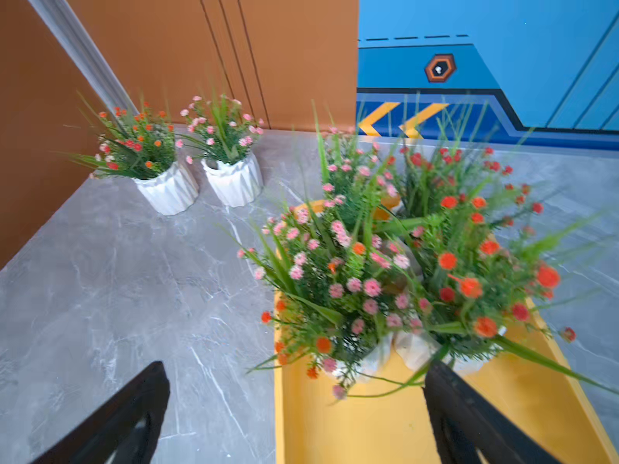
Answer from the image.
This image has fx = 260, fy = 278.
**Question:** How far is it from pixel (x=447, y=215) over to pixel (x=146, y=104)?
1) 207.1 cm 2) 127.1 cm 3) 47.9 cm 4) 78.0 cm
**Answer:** 4)

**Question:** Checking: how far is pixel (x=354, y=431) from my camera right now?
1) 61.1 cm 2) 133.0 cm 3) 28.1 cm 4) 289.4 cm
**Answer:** 3)

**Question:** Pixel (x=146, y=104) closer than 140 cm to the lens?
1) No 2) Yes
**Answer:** 2)

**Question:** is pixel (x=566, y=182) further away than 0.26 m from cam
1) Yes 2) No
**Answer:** 1)

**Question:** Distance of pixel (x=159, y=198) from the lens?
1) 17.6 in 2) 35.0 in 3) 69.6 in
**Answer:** 1)

